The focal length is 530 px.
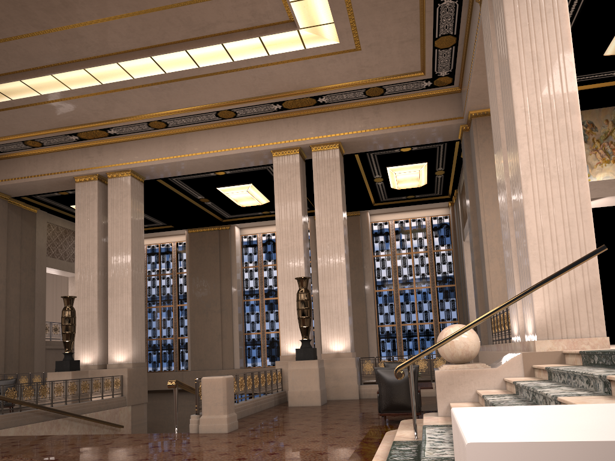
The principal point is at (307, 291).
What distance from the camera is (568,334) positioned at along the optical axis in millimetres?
5741

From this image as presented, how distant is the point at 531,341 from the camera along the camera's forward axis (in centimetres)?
600

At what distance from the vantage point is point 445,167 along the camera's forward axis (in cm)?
1601

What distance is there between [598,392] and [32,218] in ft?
58.7

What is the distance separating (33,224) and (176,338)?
6.92 m

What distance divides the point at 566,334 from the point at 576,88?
9.15 feet

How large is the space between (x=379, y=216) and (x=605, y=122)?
925 cm

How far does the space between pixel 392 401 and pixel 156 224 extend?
51.9 feet

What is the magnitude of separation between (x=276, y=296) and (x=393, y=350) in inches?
197

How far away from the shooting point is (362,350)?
759 inches

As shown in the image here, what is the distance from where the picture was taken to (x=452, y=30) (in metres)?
10.3

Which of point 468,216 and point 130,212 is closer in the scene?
point 468,216

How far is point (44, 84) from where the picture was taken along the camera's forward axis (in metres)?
11.8

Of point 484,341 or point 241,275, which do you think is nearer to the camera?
point 484,341

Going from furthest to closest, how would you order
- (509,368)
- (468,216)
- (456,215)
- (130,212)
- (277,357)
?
(277,357) > (456,215) > (130,212) > (468,216) > (509,368)

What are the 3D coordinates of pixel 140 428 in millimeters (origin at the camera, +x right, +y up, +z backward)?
(-4425, -3641, -14048)

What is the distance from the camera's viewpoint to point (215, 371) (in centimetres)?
2009

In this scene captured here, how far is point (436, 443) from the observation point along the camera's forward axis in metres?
4.23

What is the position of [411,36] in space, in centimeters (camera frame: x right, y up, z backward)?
(208, 512, -1062)

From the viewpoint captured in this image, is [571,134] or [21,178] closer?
[571,134]

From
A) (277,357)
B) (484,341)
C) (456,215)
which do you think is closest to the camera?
(484,341)

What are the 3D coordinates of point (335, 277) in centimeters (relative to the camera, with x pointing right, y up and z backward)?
(68, 35, -1296)

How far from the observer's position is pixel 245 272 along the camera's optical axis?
2131 cm
